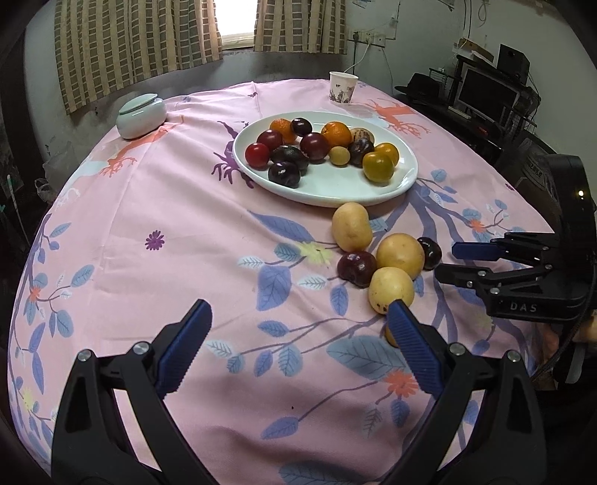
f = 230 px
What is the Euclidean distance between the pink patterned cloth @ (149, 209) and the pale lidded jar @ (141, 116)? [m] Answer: 0.327 meters.
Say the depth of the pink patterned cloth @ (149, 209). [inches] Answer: 9.6 inches.
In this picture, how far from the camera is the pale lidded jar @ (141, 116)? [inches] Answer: 15.0 inches.
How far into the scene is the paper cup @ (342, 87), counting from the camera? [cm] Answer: 45.8 centimeters.
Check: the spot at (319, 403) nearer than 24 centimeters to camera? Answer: Yes.
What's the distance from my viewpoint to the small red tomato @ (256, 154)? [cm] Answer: 26.5 centimeters.
